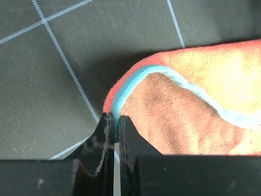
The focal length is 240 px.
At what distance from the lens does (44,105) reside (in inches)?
7.83

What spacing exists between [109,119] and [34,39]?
9.8 cm

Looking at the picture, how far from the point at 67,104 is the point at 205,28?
14.9 centimetres

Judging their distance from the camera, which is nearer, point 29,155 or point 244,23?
point 29,155

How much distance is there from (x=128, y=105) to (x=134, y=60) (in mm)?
41

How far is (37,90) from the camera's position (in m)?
0.19

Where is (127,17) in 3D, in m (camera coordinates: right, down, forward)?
(-0.003, -0.068, 0.201)

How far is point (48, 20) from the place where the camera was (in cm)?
18.0

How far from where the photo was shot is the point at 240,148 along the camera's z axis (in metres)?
0.28

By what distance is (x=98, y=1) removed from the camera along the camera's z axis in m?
0.19

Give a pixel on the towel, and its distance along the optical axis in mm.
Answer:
(218, 101), 251 mm

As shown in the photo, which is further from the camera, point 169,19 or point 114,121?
point 169,19

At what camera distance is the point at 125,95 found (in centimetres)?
14.5

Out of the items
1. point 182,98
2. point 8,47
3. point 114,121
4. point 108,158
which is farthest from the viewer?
point 182,98

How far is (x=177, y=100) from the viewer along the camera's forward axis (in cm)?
23.4

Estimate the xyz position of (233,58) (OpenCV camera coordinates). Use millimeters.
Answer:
(101, -39, 236)

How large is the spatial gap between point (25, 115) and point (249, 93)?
0.739 feet

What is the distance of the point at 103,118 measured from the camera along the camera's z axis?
0.14 meters
